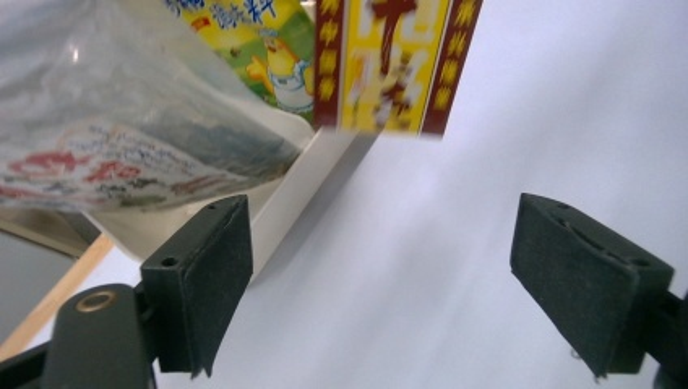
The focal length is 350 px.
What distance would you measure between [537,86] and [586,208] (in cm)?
11.0

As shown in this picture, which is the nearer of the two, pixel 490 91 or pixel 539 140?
pixel 539 140

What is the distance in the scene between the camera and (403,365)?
0.205m

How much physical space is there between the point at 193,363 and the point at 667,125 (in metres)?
0.289

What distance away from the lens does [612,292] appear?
0.066 meters

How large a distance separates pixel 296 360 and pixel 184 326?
185 mm

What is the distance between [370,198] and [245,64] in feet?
0.468

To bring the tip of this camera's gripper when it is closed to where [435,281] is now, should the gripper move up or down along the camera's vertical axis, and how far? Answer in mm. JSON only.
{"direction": "down", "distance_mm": 49}

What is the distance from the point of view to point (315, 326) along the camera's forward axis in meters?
0.237

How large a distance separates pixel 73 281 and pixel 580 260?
1.562 feet

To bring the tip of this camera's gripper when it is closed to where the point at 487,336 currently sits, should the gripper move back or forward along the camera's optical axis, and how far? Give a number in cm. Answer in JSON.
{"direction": "forward", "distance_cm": 8.5}

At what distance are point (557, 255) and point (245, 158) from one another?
16.6 cm

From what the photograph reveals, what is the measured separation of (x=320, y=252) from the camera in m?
0.266

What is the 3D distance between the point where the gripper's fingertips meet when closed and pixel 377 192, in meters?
0.164

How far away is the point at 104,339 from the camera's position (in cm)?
5.2

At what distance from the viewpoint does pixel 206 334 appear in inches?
2.82

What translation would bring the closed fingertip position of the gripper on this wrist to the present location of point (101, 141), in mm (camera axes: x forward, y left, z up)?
(33, 112, 28)

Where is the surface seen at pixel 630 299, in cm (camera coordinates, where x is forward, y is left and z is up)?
(6.2, -5.2, -1.9)

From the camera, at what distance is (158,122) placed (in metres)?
0.146

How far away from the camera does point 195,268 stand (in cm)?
6.7

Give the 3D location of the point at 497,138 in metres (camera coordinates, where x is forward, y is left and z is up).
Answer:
(0.260, -0.115, 0.041)

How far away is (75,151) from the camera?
147mm

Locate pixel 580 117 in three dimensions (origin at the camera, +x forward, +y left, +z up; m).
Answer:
(0.245, -0.167, 0.054)

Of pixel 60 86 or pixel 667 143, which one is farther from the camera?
pixel 667 143

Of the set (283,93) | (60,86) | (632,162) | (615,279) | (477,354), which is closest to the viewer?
(615,279)

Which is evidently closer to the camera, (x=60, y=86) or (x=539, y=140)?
(x=60, y=86)

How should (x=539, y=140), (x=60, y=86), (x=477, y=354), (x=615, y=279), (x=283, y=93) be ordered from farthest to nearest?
(x=283, y=93), (x=539, y=140), (x=477, y=354), (x=60, y=86), (x=615, y=279)
